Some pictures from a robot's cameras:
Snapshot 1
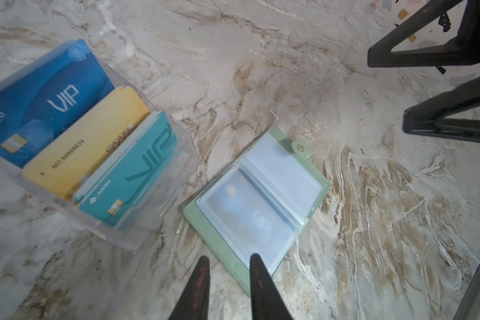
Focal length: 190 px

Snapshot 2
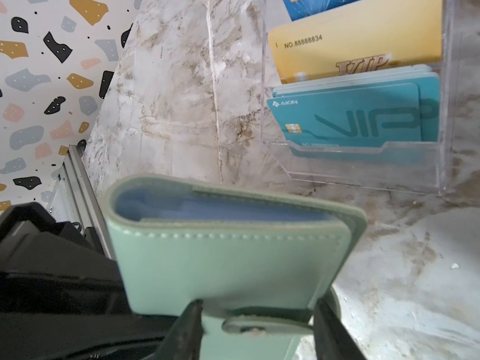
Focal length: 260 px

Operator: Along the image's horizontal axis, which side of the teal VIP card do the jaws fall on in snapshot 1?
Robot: right
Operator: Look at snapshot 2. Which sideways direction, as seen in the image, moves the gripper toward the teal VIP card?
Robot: right
